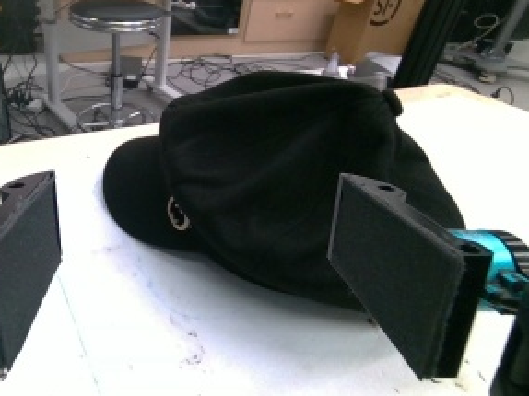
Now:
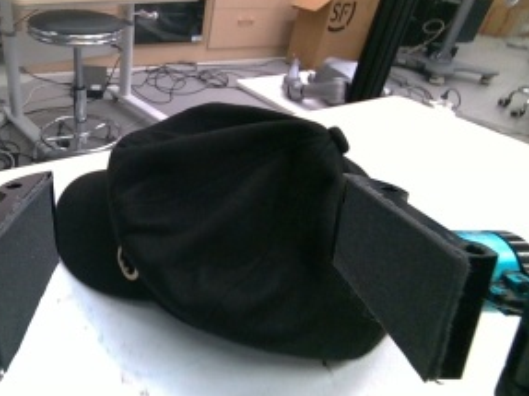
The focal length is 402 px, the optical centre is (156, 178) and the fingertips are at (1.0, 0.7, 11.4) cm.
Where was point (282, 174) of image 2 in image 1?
[333, 134]
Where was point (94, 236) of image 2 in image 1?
[144, 192]
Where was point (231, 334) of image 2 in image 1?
[280, 279]
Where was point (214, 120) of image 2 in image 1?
[266, 83]
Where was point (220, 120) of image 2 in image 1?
[271, 83]
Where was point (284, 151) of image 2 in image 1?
[336, 112]
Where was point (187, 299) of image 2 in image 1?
[238, 244]
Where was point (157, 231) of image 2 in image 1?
[209, 182]
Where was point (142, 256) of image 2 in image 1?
[194, 205]
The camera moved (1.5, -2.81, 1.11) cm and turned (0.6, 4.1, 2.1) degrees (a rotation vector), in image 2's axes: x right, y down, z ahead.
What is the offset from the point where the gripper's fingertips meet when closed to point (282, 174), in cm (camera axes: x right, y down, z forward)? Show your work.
Match in image 1: (333, 134)
Lens distortion: small
Without the rotation = (333, 134) rotated by (-0.6, -4.1, -2.1) degrees = (298, 134)
Parallax in y = 134 - 174 = -40 px
Pixels from centre = 134 - 178 = -44 px
Depth = (focal length × move down - pixels from centre × move ahead) / parallax = (402 × (-2.81) - (-44) × 1.11) / (-40) = (-1129.62 - (-48.84)) / (-40) = -1080.78 / (-40) = 27.0 cm
Right of the camera = (x - centre x) × depth / focal length = (282 - 156) × 27.0 / 402 = 8.5 cm
Down from the camera = (y - centre y) × depth / focal length = (174 - 178) × 27.0 / 402 = -0.3 cm
From the fingertips = (right, down, depth) - fingertips = (8.5, -0.3, 27.0) - (1.0, 0.7, 11.4) = (7.5, -1.0, 15.6) cm
Is that point where the fingertips would close? no
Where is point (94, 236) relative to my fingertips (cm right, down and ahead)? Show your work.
Match in image 1: (144, 192)
Lens distortion: small
Without the rotation = (144, 192) rotated by (-0.6, -4.1, -2.1) degrees = (116, 197)
Parallax in y = 197 - 236 = -39 px
Pixels from centre = 197 - 178 = 19 px
Depth = (focal length × move down - pixels from centre × move ahead) / parallax = (402 × (-2.81) - 19 × 1.11) / (-39) = (-1129.62 - 21.09) / (-39) = -1150.71 / (-39) = 29.5 cm
Right of the camera = (x - centre x) × depth / focal length = (94 - 156) × 29.5 / 402 = -4.5 cm
Down from the camera = (y - centre y) × depth / focal length = (236 - 178) × 29.5 / 402 = 4.3 cm
From the fingertips = (right, down, depth) - fingertips = (-4.5, 4.3, 29.5) - (1.0, 0.7, 11.4) = (-5.5, 3.6, 18.1) cm
Is that point where the fingertips would close? no
